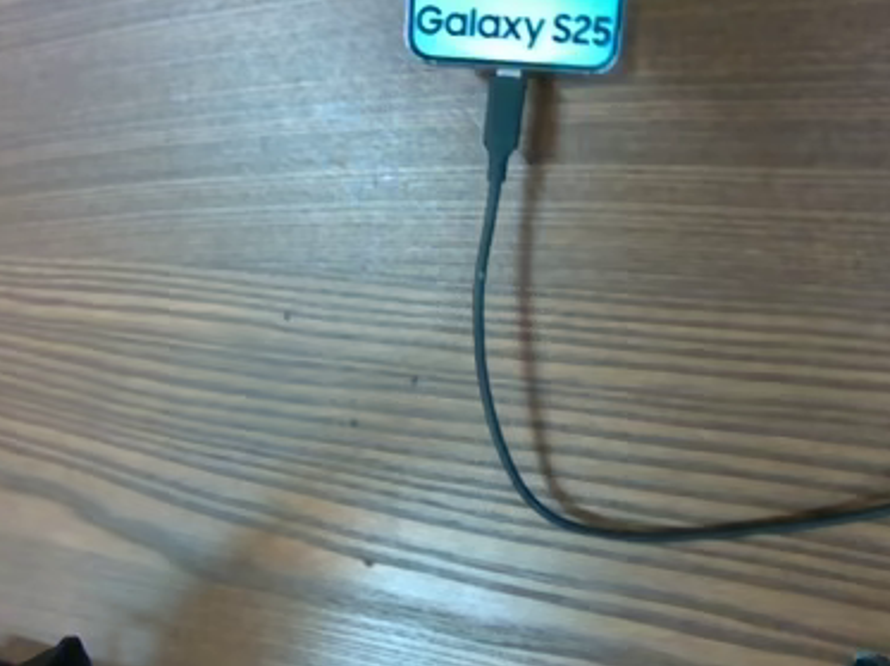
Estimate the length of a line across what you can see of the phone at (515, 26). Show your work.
Actual span: about 7.1 cm
Endpoints: (409, 26), (621, 26)
Span in the image = 621 - 409 = 212 px
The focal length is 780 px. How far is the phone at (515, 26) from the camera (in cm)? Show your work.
Depth = focal length * actual span / span in the image = 780 * 7.1 / 212 = 26.1 cm
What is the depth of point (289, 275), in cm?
32.4
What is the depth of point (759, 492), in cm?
26.5
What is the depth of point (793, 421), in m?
0.256
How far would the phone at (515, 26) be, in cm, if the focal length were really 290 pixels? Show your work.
Depth = focal length * actual span / span in the image = 290 * 7.1 / 212 = 9.7 cm
